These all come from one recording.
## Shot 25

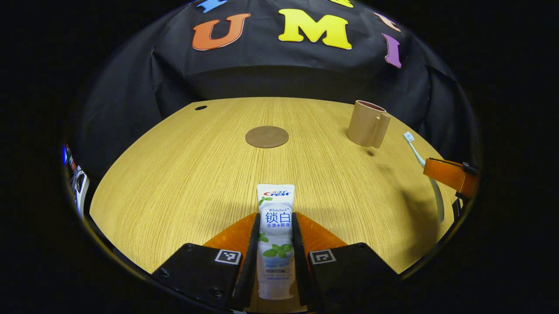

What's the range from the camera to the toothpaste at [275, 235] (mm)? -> 110 millimetres
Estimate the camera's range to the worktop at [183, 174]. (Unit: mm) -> 175 millimetres
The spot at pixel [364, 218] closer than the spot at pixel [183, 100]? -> yes
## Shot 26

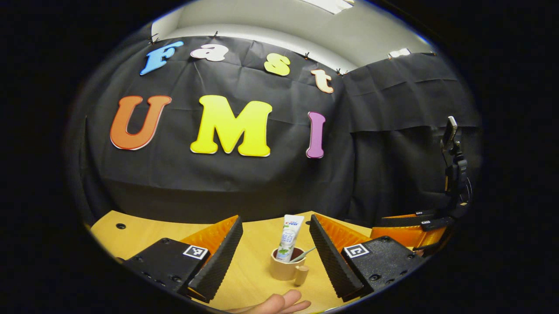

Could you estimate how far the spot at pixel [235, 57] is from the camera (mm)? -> 568 millimetres
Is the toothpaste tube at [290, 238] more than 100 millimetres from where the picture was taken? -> yes
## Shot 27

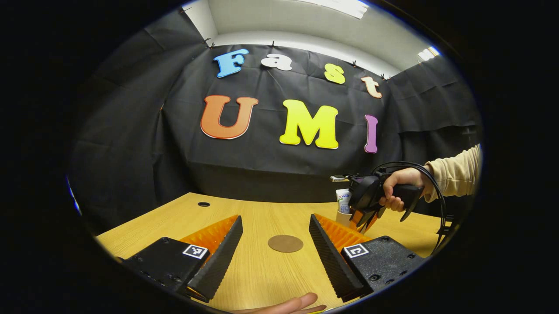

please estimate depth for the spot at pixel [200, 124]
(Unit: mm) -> 602 millimetres
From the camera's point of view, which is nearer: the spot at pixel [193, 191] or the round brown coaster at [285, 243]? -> the round brown coaster at [285, 243]
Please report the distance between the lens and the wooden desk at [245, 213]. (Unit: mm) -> 440 millimetres
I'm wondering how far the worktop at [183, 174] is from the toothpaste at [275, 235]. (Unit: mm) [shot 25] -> 162 millimetres
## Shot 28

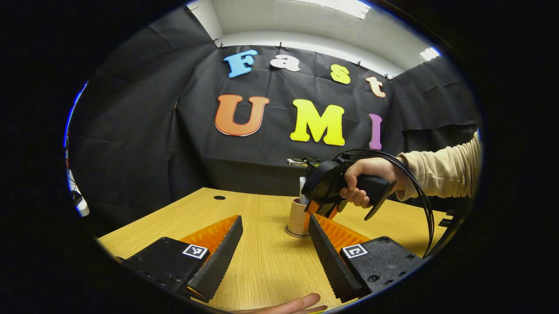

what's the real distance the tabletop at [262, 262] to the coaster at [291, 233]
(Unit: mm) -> 132 millimetres
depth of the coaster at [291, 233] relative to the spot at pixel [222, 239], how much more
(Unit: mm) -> 200 millimetres
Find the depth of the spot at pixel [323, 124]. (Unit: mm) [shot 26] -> 829 millimetres
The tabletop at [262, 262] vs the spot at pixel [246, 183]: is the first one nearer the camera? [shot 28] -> yes
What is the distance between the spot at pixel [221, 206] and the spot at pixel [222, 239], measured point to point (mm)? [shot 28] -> 368 millimetres
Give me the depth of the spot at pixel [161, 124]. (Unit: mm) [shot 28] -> 508 millimetres
